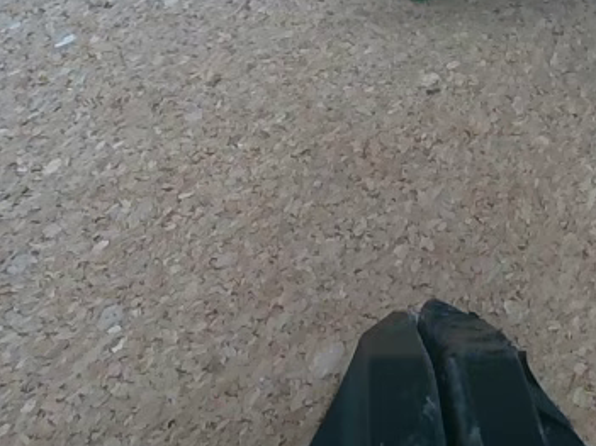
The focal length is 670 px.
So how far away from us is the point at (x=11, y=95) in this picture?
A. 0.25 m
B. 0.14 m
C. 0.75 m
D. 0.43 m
B.
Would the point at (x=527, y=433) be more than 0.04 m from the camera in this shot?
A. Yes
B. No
A.
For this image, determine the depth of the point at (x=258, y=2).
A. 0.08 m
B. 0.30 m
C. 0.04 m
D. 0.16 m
D.
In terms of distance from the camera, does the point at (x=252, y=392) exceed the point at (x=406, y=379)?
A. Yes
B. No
A.
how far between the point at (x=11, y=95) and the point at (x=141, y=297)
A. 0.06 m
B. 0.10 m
A.
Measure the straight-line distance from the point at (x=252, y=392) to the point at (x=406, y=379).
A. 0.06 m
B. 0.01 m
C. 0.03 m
C.
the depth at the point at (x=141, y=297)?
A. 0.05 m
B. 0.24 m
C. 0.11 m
C.
